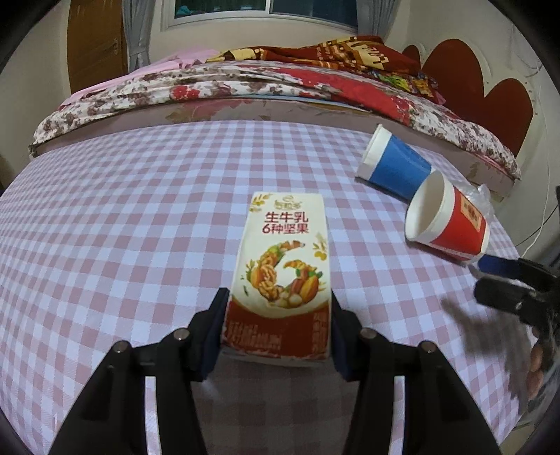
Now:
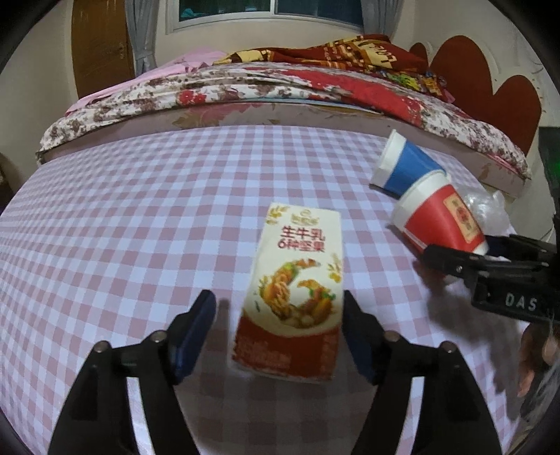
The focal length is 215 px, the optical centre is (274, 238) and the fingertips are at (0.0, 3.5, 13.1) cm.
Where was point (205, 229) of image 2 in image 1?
[196, 214]
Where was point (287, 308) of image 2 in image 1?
[275, 290]
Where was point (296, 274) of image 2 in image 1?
[281, 256]
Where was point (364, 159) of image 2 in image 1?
[352, 153]
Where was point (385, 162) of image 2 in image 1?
[370, 156]
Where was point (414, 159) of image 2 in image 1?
[398, 154]
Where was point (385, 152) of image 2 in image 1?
[370, 147]
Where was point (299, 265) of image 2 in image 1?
[284, 247]
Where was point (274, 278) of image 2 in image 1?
[260, 262]
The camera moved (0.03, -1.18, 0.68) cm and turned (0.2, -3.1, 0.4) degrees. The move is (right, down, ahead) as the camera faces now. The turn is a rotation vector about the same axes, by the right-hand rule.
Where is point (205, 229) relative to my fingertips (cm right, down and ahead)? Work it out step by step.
In image 1: (196, 214)
Lens distortion: small
With the camera's turn undone = (196, 214) rotated by (-0.2, 3.1, -0.4) degrees = (209, 216)
Shift in y = 216 - 229 = -13 px
Pixels from centre = 216 - 238 = -22 px
Depth = (focal length · move down - pixels from centre · move ahead) / shift = (215 · (-1.18) - (-22) · 0.68) / (-13) = (-253.7 - (-14.96)) / (-13) = -238.74 / (-13) = 18.4 cm
Right of the camera ≈ -6.1 cm
Down from the camera ≈ -0.8 cm
From the fingertips = (right, down, depth) - fingertips = (-6.1, -0.8, 18.4) - (0.0, 3.5, 13.1) = (-6.1, -4.3, 5.3) cm
Would closing now pinch that exact spot? no
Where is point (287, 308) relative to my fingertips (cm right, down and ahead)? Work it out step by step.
In image 1: (275, 290)
Lens distortion: too large to triangulate
Depth ≈ 11.3 cm
Right of the camera ≈ 0.7 cm
Down from the camera ≈ 3.9 cm
From the fingertips = (right, down, depth) - fingertips = (0.7, 3.9, 11.3) - (0.0, 3.5, 13.1) = (0.7, 0.4, -1.8) cm
Would closing now pinch that exact spot? yes
